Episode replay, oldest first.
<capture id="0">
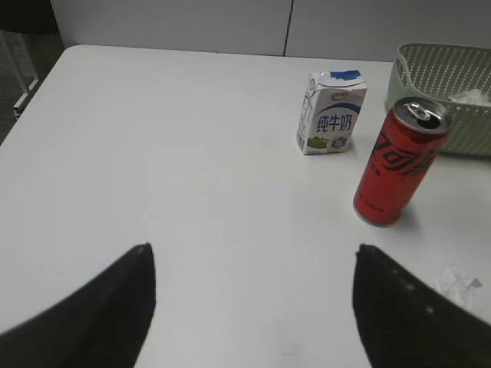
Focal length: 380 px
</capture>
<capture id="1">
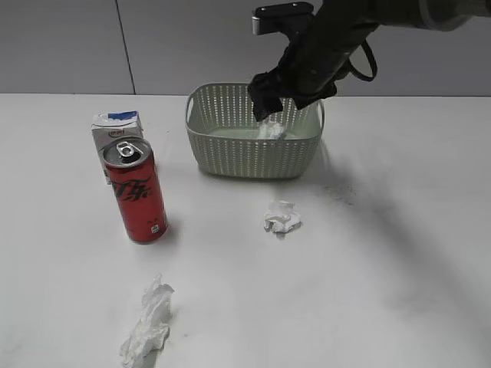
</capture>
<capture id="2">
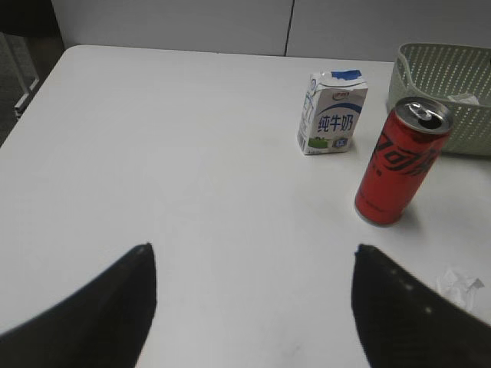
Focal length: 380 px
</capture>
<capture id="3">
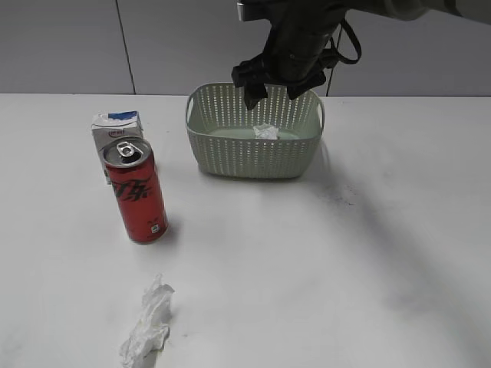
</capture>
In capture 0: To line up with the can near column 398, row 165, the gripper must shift right.
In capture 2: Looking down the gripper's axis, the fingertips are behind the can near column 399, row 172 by 10 inches.
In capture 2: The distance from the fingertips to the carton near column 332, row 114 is 14 inches.
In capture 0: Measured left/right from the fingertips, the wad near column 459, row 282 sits 7 inches to the right.
